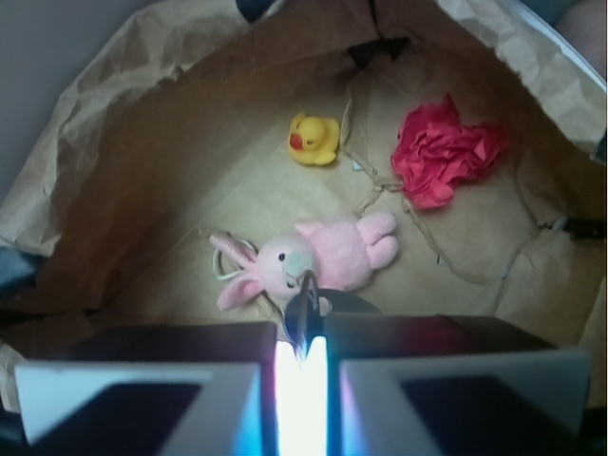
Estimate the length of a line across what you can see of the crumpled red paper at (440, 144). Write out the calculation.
Real size ≈ 4.9 cm
Endpoints: (414, 110), (469, 181)
Size in the image = √((469 - 414)² + (181 - 110)²) = 90 px
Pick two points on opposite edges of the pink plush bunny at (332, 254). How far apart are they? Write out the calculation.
Real size ≈ 8.8 cm
Endpoints: (242, 269), (397, 244)
Size in the image = √((397 - 242)² + (269 - 244)²) = 157 px
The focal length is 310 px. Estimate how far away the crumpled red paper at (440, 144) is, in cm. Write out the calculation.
Depth = focal length × real size / size in the image = 310 × 4.9 / 90 = 16.9 cm
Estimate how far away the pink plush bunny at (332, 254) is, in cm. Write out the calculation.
Depth = focal length × real size / size in the image = 310 × 8.8 / 157 = 17.4 cm
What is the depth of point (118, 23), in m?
0.116
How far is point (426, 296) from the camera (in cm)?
18.7
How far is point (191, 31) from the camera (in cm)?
11.5
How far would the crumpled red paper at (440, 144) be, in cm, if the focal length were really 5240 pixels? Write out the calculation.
Depth = focal length × real size / size in the image = 5240 × 4.9 / 90 = 285.3 cm
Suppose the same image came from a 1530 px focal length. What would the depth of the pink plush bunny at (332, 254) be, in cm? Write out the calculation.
Depth = focal length × real size / size in the image = 1530 × 8.8 / 157 = 85.8 cm
